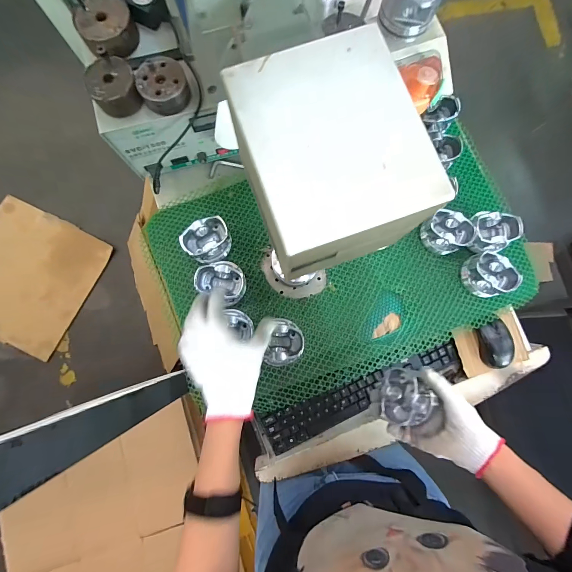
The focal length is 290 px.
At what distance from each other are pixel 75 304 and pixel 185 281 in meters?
1.098

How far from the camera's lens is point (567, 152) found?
4.635 ft

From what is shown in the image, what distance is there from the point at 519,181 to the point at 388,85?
1853mm

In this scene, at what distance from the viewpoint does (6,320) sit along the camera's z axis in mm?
1336

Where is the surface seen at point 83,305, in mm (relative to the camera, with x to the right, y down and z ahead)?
(-914, 86, 1328)

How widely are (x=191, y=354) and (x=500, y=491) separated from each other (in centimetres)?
42.7

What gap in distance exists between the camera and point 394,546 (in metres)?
0.224

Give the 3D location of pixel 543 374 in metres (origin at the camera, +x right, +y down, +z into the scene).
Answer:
(0.610, 0.211, 0.700)

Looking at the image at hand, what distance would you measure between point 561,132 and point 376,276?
5.224 ft

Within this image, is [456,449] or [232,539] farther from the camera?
[456,449]

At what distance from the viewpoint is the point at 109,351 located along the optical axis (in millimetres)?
1318

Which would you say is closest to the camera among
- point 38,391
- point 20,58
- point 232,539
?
point 232,539

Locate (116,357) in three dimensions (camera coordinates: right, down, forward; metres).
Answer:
(-0.757, 0.321, 1.314)

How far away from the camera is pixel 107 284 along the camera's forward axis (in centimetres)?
133.3

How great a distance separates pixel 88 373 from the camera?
4.174 feet

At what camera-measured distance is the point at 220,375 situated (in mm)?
379

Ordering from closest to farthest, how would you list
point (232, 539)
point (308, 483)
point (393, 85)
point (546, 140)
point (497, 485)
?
point (393, 85)
point (232, 539)
point (497, 485)
point (308, 483)
point (546, 140)

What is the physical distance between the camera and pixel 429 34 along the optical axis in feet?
1.853

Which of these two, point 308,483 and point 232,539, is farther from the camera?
point 308,483

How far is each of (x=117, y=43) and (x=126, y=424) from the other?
0.556 metres

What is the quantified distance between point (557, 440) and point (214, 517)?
781 millimetres

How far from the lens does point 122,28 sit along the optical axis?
0.434m

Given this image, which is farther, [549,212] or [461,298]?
[549,212]
